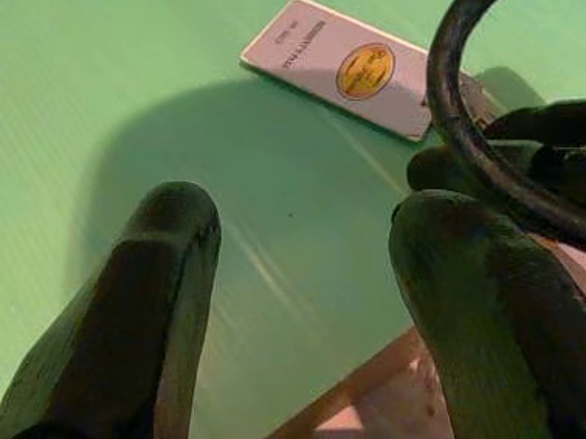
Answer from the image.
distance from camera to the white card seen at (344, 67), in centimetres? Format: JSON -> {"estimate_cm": 24.9}
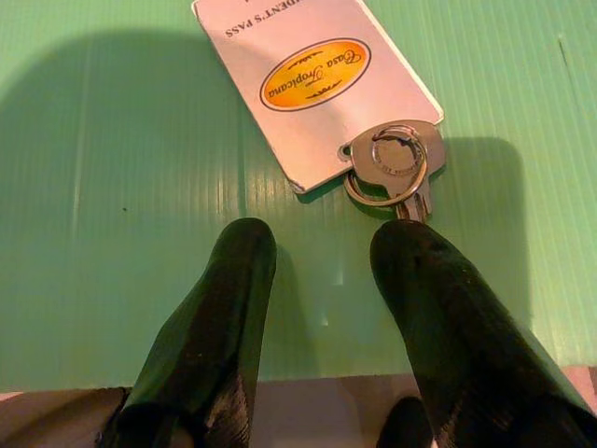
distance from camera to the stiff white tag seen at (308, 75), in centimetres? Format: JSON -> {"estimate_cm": 12.3}
